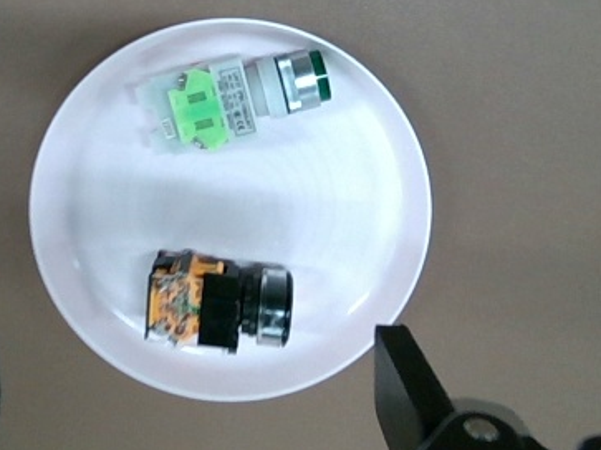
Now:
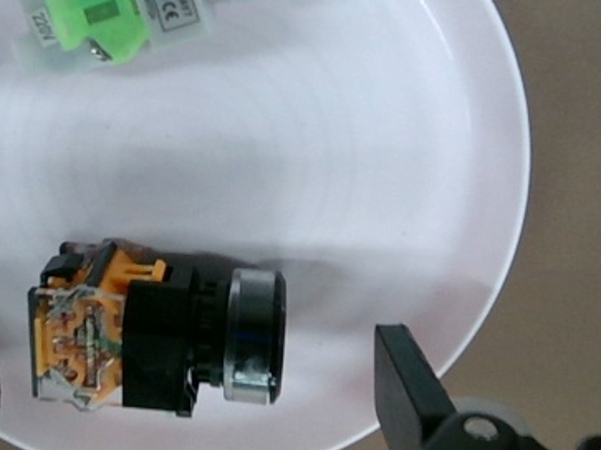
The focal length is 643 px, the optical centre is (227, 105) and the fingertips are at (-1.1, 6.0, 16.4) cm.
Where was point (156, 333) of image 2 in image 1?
[219, 302]
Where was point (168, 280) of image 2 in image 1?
[225, 273]
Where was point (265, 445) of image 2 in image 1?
[276, 375]
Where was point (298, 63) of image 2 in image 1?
[305, 151]
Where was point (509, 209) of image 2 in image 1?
[419, 238]
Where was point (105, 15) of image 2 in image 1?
[205, 126]
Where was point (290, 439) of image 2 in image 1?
[291, 371]
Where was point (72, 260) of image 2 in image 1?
[168, 260]
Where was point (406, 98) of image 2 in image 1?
[365, 174]
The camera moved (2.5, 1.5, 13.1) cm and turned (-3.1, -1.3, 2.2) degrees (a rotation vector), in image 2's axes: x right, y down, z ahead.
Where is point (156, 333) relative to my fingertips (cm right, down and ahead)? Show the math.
Match in image 1: (219, 302)
Lens distortion: small
Without the rotation = (219, 302) rotated by (3.1, 1.3, -2.2) degrees = (240, 264)
Disparity in x = 240 - 156 = 84 px
Pixels from centre = 240 - 227 = 13 px
Depth = (focal length * move right - pixels from centre * move ahead) / disparity = (643 * 2.5 - 13 * 13.1) / 84 = (1607.5 - 170.3) / 84 = 1437.2 / 84 = 17.1 cm
Right of the camera = (x - centre x) * depth / focal length = (156 - 227) * 17.1 / 643 = -1.9 cm
Down from the camera = (y - centre y) * depth / focal length = (333 - 105) * 17.1 / 643 = 6.1 cm
Offset = (right, down, depth) - fingertips = (-1.9, 6.1, 17.1) - (-1.1, 6.0, 16.4) = (-0.8, 0.1, 0.7) cm
Between the fingers? maybe
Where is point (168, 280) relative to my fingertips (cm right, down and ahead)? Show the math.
Match in image 1: (225, 273)
Lens distortion: small
Without the rotation = (225, 273) rotated by (3.1, 1.3, -2.2) degrees = (245, 236)
Disparity in x = 245 - 168 = 77 px
Pixels from centre = 245 - 227 = 18 px
Depth = (focal length * move right - pixels from centre * move ahead) / disparity = (643 * 2.5 - 18 * 13.1) / 77 = (1607.5 - 235.8) / 77 = 1371.7 / 77 = 17.8 cm
Right of the camera = (x - centre x) * depth / focal length = (168 - 227) * 17.8 / 643 = -1.6 cm
Down from the camera = (y - centre y) * depth / focal length = (280 - 105) * 17.8 / 643 = 4.8 cm
Offset = (right, down, depth) - fingertips = (-1.6, 4.8, 17.8) - (-1.1, 6.0, 16.4) = (-0.5, -1.2, 1.4) cm
Between the fingers? no
